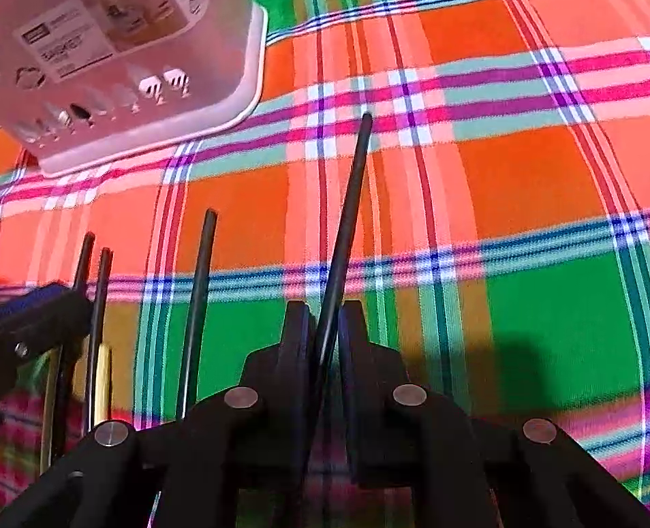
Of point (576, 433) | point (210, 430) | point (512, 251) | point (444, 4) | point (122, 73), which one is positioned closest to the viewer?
point (210, 430)

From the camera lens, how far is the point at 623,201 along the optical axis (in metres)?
0.112

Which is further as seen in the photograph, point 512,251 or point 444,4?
point 444,4

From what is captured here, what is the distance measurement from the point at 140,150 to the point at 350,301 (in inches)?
5.23

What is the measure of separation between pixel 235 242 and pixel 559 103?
134 millimetres

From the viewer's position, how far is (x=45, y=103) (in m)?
0.156

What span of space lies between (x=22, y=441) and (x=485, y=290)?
0.660ft

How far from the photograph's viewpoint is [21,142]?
0.183 meters

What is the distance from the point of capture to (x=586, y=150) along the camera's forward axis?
0.123 meters

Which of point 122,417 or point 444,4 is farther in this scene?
point 444,4

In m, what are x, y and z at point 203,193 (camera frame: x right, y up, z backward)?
(-0.049, 0.028, -0.164)

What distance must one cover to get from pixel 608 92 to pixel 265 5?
0.620 feet

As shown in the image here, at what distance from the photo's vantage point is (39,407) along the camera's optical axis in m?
0.147

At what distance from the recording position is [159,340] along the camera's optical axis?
14.4 centimetres

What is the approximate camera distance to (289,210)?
0.149 metres

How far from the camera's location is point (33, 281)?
0.173m

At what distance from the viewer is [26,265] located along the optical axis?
0.179 meters

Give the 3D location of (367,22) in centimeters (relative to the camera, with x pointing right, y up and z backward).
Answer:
(2.1, 11.6, -17.8)

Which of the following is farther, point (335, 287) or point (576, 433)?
point (335, 287)

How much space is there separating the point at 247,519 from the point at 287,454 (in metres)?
0.063

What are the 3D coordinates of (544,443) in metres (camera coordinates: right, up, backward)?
(0.041, -0.035, -0.066)

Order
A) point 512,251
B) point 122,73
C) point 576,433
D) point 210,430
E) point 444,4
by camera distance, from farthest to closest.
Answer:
point 444,4, point 122,73, point 512,251, point 576,433, point 210,430

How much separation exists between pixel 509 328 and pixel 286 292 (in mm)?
72
